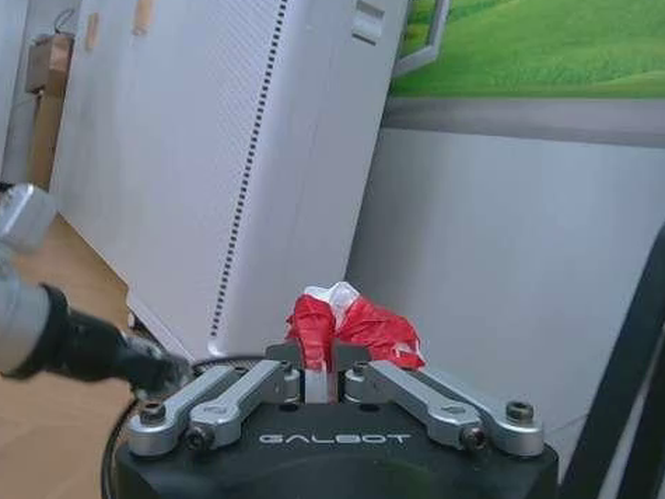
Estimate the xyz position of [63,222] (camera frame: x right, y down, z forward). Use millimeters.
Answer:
(-1348, -135, 2645)

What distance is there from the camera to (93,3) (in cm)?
242.5

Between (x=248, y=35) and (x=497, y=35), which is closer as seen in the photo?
(x=248, y=35)

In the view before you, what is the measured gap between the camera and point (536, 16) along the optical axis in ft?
3.865

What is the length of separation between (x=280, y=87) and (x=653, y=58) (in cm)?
65.9

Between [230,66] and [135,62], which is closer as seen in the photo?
[230,66]

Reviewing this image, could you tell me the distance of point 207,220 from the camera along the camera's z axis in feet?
3.733

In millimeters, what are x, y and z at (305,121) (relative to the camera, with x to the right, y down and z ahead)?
(-53, -249, 1059)

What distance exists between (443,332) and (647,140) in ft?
1.897

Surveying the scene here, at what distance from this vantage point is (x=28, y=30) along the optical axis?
9.887 feet

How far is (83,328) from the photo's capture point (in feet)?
1.232

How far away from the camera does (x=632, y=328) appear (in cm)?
70.6

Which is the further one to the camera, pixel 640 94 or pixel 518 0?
pixel 518 0

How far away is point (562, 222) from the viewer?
1097mm

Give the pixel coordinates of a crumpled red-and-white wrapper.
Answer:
(354,325)

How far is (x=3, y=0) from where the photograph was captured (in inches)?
114.43

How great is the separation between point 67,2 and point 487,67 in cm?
285.0

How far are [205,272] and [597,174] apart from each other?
0.781 meters
